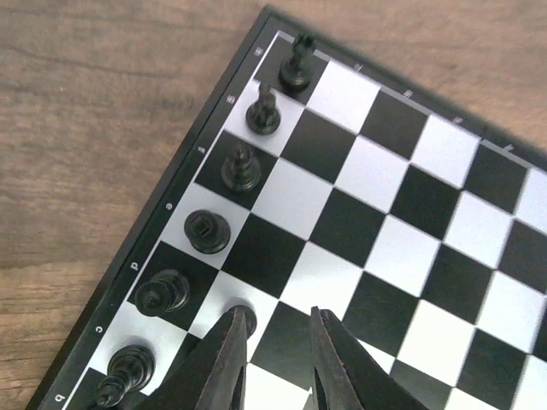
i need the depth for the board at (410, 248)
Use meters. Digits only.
0.171

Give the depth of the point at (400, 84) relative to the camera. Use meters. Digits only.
0.186

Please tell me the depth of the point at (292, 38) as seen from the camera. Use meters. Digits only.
0.184

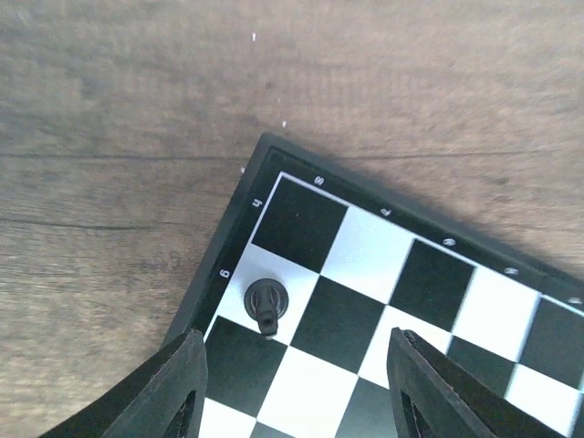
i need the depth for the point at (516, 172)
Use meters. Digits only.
0.180

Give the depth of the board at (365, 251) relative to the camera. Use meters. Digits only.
0.152

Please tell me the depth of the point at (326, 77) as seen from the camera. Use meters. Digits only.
0.175

